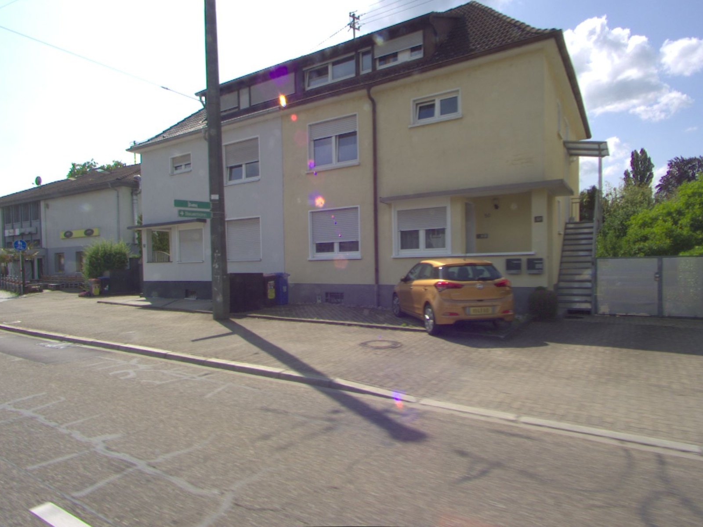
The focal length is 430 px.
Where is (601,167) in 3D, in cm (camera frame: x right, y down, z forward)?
(828, -304, 1430)

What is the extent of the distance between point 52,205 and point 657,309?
38.5 m

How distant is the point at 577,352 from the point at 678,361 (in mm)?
1373

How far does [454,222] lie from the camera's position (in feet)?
40.0

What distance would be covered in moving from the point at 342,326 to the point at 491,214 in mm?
6069

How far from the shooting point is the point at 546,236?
1093 centimetres

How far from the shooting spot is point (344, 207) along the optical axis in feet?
46.6

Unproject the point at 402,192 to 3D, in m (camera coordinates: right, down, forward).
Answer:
(1.54, -2.06, 13.01)

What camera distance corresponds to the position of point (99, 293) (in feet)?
71.0

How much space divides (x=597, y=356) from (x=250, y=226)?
12.8 metres

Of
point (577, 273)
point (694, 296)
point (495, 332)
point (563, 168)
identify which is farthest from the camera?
point (563, 168)

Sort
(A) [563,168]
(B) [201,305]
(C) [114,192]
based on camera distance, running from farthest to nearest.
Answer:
(C) [114,192] > (B) [201,305] > (A) [563,168]

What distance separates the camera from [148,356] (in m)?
7.82

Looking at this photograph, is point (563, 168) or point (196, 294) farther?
point (196, 294)

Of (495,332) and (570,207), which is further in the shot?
(570,207)

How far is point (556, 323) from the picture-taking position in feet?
33.8

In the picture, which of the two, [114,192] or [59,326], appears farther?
[114,192]

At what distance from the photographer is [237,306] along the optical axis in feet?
41.8

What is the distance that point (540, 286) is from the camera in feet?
36.0

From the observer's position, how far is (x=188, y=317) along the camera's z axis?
12072 mm

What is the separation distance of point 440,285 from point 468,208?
218 inches

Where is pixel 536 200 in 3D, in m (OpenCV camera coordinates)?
(4.73, -1.53, 11.01)

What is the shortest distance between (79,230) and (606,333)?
33696 mm
